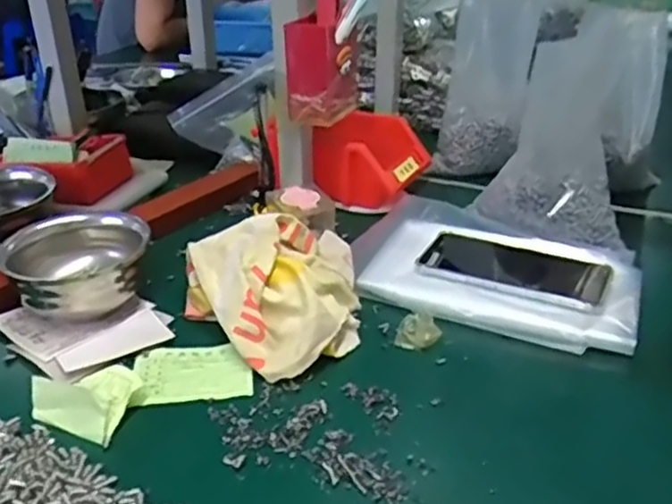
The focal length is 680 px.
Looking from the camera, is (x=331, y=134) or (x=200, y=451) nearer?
(x=200, y=451)

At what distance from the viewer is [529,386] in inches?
21.15

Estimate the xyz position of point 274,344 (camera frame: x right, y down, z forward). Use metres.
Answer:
(-0.049, 0.075, 0.549)

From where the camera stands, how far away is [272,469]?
450 millimetres

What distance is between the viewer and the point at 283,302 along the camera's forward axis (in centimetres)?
55.5

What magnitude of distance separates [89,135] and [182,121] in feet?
0.350

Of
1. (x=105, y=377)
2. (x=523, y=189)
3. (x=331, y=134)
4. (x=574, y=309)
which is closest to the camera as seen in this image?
(x=105, y=377)

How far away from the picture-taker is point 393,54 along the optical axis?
0.923 metres

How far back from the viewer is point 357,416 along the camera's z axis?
489 millimetres

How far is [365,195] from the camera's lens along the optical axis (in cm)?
75.9

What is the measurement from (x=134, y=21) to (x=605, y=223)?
1187mm

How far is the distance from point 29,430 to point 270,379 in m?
0.173

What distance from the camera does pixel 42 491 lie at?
1.396 feet

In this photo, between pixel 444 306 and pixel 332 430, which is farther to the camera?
pixel 444 306

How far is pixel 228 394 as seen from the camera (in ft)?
1.701

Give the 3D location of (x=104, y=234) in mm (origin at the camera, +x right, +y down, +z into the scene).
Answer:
(-213, -16, 625)

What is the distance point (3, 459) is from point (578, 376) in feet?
1.389

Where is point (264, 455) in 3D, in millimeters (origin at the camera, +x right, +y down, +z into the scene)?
(-49, 137, 459)

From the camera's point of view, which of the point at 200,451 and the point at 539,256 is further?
the point at 539,256

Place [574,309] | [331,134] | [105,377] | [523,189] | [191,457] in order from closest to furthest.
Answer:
1. [191,457]
2. [105,377]
3. [574,309]
4. [523,189]
5. [331,134]

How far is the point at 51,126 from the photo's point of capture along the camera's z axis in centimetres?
85.2

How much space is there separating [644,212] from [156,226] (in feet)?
1.870

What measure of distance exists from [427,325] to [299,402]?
0.127 m
